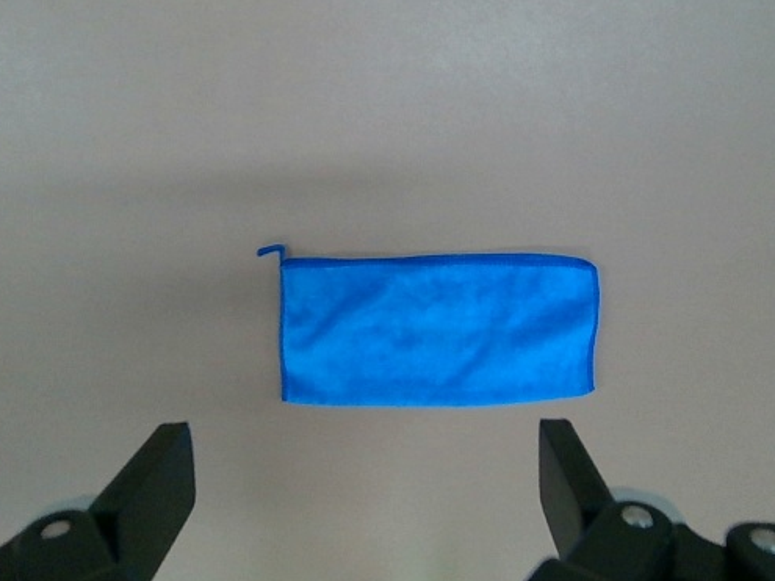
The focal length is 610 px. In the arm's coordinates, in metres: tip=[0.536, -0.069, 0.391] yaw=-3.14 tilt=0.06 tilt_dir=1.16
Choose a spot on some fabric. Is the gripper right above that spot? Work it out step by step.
Fabric: pixel (442, 328)
Spot straight below the gripper: (401, 201)
Error right in the picture ≈ 0.037 m
Error up in the picture ≈ -0.121 m
Picture right, in the arm's axes = (cos(yaw), sin(yaw)) = (cos(-3.14), sin(-3.14)) = (-1.000, -0.002)
Picture up, in the arm's axes = (-sin(yaw), cos(yaw)) = (0.002, -1.000)
Move = error right × picture right + error up × picture up = 0.037 × (-1.000, -0.002) + (-0.121) × (0.002, -1.000) = (-0.037, 0.121) m
New position = tip + move = (0.536, -0.069) + (-0.037, 0.121) = (0.499, 0.052) m
Distance to move = √((-0.037)² + 0.121²) = 0.127 m
Lined up (within 0.02 m)? 0.127 ≥ 0.02, so no
